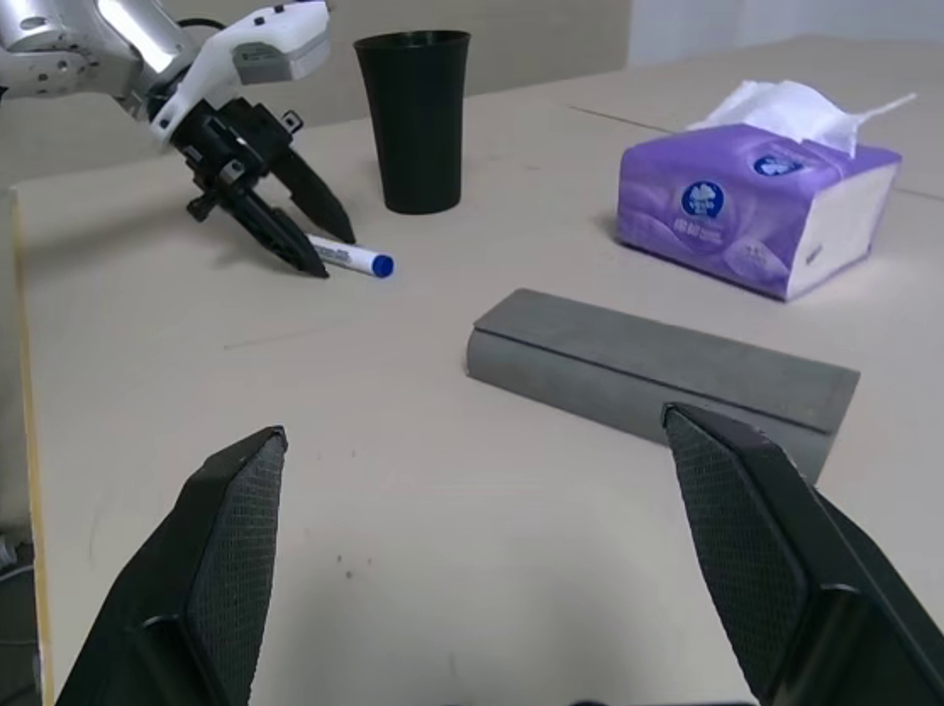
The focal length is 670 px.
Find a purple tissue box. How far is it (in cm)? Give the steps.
Location: (760, 210)
Endpoints: (619, 187), (875, 231)
Span in pixels = √((875 − 619)² + (231 − 187)²) = 260 px
Real span ≈ 14.7 cm
Distance = focal length × real span / span in pixels = 670 × 14.7 / 260 = 37.9 cm
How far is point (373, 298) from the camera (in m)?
0.40
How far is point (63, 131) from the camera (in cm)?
103.9
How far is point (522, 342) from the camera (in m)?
0.30
